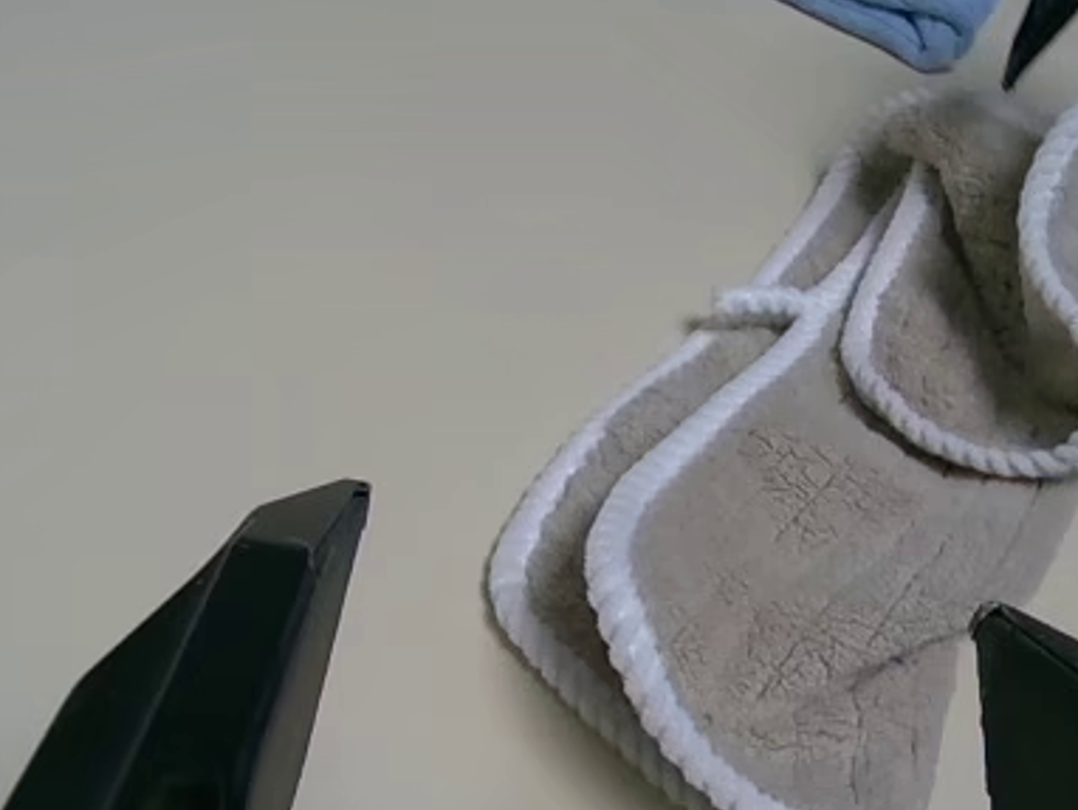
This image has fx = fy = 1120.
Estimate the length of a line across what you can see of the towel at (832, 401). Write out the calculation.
Actual size ≈ 12.5 cm
Edges: (700, 327), (1062, 531)
Apparent size = √((1062 - 700)² + (531 - 327)²) = 416 px
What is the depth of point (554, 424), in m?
0.313
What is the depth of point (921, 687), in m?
0.269
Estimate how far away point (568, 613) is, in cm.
26.6
